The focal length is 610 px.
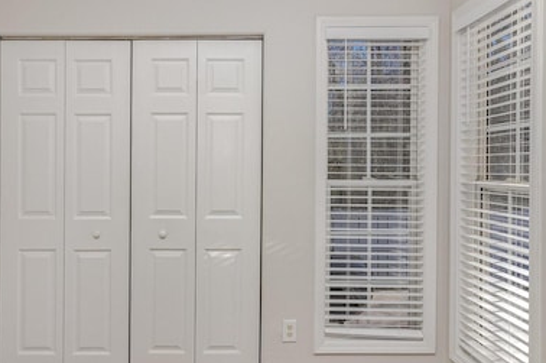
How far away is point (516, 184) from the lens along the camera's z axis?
9.07 feet

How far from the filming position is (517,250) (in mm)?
2684

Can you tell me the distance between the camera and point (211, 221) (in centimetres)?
363

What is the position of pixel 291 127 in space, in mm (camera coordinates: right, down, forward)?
(102, -309, 3619)

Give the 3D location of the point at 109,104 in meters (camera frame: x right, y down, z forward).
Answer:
(-0.97, -0.45, 3.62)

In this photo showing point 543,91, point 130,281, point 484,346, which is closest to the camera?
point 543,91

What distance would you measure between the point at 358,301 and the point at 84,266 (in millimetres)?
1652

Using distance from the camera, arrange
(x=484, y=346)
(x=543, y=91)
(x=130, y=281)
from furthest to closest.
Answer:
1. (x=130, y=281)
2. (x=484, y=346)
3. (x=543, y=91)

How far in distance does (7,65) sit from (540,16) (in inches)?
112

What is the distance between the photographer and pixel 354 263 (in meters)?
3.64

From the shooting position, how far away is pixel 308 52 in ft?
11.9

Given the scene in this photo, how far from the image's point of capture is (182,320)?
3.62 metres

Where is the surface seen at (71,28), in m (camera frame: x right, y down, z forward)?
(-1.18, -0.89, 3.57)

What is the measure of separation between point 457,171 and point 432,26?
2.80ft

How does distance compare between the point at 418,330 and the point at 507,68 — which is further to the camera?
the point at 418,330

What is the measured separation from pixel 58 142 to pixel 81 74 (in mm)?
426

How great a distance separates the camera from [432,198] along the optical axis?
3.61 meters

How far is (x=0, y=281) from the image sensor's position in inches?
140

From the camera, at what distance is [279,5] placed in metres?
3.63

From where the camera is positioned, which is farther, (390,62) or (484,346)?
(390,62)

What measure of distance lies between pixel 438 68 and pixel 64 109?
220 cm

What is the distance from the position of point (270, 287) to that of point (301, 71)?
1.27 metres
